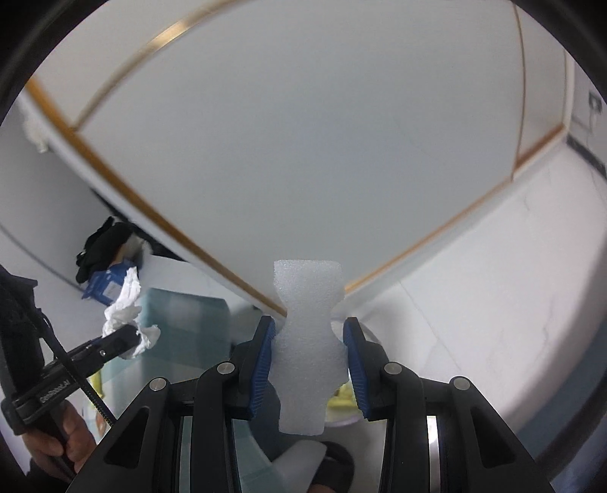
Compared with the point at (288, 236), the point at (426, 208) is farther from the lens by 0.075 m.
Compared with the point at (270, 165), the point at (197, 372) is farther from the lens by 0.110 m.
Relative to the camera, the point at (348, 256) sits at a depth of 0.429 m.
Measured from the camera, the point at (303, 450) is 0.390 m away.
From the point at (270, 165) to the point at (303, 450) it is 0.540 m.
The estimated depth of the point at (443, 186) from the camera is 0.382 m.
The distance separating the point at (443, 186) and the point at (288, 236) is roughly 0.312 m.
